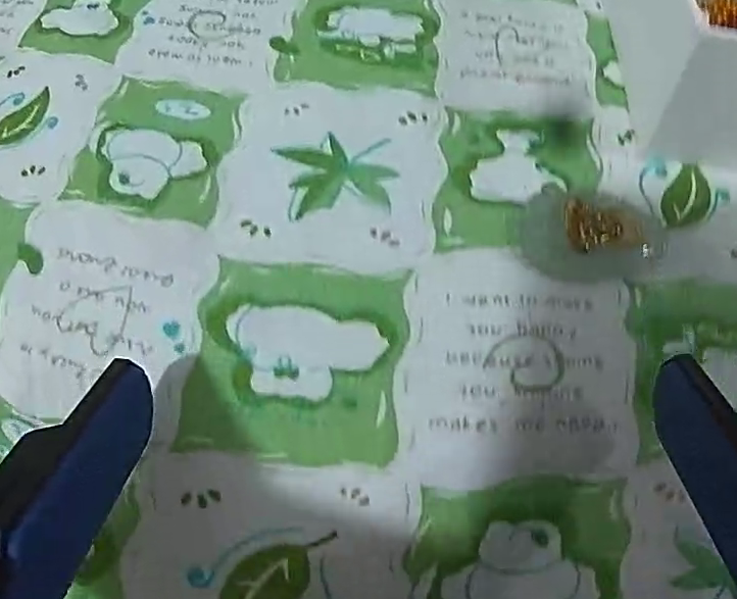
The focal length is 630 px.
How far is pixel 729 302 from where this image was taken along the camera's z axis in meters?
0.134

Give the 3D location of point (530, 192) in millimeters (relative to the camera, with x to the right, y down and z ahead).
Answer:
(39, -26, 148)

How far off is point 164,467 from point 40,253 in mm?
62

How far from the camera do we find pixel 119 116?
0.158 meters

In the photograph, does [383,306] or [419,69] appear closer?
[383,306]

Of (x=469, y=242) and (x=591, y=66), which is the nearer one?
(x=469, y=242)

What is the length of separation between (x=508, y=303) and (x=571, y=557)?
0.185ft

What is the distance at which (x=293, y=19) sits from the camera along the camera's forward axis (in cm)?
17.5

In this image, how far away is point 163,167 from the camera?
150mm

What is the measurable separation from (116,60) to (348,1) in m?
0.074

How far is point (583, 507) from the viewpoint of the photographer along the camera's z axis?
11.5 centimetres

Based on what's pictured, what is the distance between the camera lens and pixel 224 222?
0.143 metres

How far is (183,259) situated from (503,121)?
8.9cm

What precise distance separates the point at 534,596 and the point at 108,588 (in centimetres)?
8.0

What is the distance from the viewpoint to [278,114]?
15.8cm

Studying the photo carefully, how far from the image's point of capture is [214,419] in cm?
12.3

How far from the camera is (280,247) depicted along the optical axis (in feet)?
0.461

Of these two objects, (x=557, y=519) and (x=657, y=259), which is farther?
(x=657, y=259)

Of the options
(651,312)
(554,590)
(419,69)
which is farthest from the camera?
(419,69)

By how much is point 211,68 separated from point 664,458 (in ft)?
0.502

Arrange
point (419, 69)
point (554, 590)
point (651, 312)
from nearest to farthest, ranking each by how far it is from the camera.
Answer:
1. point (554, 590)
2. point (651, 312)
3. point (419, 69)

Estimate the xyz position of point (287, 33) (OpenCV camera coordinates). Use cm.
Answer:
(-2.5, -7.8, 17.2)

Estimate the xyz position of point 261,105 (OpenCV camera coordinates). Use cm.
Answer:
(-2.9, -5.1, 15.9)
